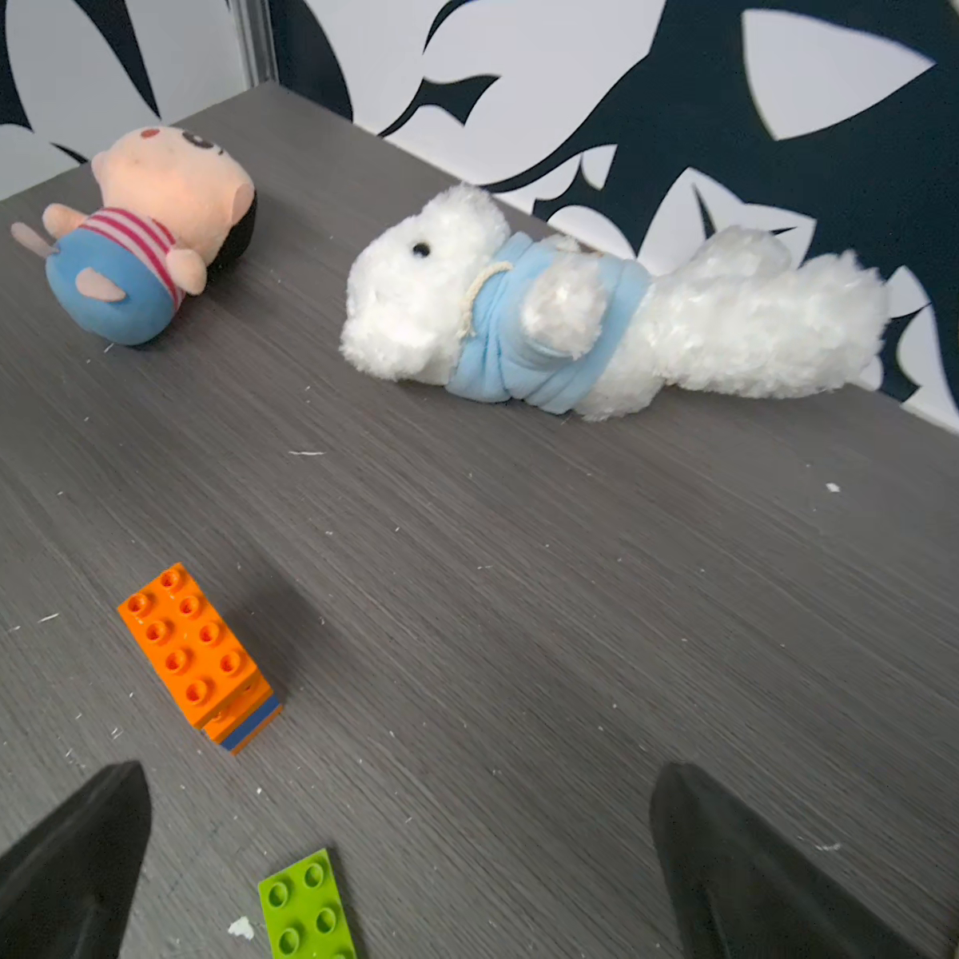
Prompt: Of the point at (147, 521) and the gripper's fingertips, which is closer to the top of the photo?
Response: the point at (147, 521)

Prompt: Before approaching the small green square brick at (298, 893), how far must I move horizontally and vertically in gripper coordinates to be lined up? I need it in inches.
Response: 2.1 in left; 6.4 in down

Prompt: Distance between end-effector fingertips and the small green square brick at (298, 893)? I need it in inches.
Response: 7.3 in

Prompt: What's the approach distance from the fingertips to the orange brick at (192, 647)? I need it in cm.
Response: 11.1 cm

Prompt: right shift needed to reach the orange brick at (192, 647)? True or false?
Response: false

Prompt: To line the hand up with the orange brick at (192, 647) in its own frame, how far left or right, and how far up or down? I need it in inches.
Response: 3.8 in left; 2.8 in down

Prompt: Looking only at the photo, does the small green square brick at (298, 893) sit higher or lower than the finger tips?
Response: lower

